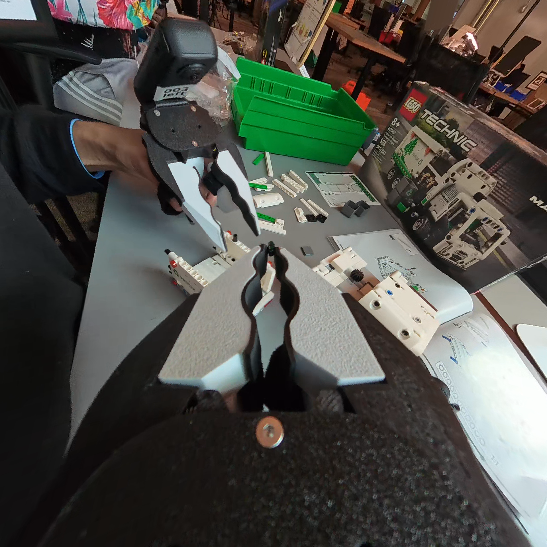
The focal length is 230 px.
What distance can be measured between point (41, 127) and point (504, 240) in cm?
62.1

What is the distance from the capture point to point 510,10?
4151mm

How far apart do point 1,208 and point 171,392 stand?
9.34 inches

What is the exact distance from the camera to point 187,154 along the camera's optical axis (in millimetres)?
241

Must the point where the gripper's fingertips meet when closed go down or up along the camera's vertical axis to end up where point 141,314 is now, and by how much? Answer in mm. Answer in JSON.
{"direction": "down", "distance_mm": 57}

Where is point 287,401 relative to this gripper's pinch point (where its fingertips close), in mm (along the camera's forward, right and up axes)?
(60, 13, -133)

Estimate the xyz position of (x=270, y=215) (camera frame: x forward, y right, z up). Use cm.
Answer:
(38.7, -0.6, 9.8)

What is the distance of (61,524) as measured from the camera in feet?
0.13

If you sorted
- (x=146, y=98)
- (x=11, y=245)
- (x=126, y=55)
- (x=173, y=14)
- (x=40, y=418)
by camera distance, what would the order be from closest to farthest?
1. (x=40, y=418)
2. (x=11, y=245)
3. (x=146, y=98)
4. (x=126, y=55)
5. (x=173, y=14)

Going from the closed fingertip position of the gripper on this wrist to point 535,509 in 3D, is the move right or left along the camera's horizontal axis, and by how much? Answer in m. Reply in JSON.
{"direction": "right", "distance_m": 0.263}

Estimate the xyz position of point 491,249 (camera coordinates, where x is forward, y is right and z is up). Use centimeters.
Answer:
(35.3, 33.5, 3.8)

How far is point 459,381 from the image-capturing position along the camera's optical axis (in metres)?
0.28

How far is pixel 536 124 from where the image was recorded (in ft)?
6.58

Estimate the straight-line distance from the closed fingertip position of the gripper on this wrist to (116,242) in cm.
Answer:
22.8

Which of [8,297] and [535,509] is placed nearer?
[8,297]

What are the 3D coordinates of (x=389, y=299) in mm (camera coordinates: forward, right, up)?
(209, 105, -24)

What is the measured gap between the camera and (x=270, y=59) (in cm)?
113.3

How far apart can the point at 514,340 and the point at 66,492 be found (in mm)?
547

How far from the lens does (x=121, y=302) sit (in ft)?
0.78

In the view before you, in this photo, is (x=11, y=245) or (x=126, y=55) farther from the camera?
(x=126, y=55)

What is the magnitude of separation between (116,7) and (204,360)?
108.0cm

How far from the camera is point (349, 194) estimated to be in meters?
0.50

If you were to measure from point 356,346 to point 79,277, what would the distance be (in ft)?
0.98

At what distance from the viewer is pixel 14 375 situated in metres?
0.15

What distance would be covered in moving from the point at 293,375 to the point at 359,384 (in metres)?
0.02

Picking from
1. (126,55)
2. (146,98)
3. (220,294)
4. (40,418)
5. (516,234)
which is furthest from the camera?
(126,55)
